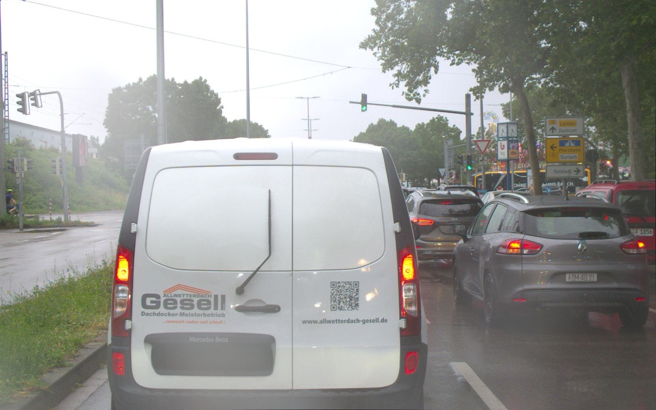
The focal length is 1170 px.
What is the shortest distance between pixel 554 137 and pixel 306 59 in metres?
38.4

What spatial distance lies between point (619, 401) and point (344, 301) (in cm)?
665

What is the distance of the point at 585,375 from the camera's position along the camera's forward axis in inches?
469

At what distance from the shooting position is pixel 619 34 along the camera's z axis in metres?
29.4

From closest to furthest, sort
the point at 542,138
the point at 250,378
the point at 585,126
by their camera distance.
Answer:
the point at 250,378 < the point at 585,126 < the point at 542,138

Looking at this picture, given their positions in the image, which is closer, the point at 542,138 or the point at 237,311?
the point at 237,311

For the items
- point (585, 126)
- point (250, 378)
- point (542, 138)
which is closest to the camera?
point (250, 378)

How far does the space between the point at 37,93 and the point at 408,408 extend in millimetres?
56858

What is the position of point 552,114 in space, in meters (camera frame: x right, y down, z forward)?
(8.45, -3.17, 43.55)

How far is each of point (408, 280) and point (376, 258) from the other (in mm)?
199

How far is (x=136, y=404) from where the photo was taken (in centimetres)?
595

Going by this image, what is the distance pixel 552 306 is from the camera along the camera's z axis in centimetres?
1192

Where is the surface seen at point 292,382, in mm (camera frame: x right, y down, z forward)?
(-170, 923, 6001)

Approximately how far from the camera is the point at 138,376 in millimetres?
6059

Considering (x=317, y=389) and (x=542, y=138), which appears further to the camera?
(x=542, y=138)

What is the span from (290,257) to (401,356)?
0.77 m

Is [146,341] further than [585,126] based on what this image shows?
No

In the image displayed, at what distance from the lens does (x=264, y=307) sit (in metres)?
6.00

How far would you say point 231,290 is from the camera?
6.00 meters

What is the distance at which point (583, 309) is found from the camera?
11853mm

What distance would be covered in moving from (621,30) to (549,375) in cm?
1914

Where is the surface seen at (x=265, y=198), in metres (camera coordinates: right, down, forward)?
(-0.31, -0.01, 6.03)

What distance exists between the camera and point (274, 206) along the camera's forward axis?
6.05 meters
